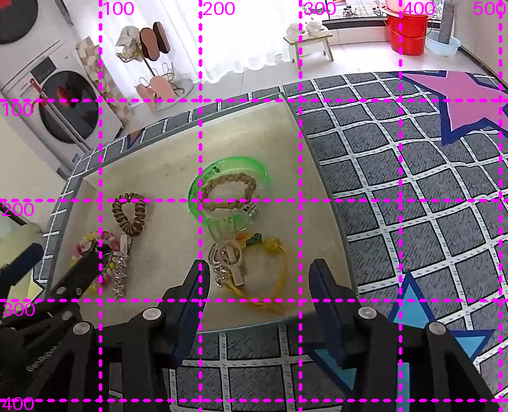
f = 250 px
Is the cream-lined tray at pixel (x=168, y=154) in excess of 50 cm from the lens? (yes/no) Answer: No.
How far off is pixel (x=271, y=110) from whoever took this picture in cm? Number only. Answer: 24.8
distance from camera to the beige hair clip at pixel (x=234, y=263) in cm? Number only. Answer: 17.3
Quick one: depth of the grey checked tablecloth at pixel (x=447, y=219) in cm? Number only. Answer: 15.1
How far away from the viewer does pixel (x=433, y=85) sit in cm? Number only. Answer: 23.1
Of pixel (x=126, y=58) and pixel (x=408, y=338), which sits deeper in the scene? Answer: pixel (x=126, y=58)
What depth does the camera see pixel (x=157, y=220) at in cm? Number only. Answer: 23.2
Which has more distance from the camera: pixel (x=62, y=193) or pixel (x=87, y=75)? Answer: pixel (x=87, y=75)
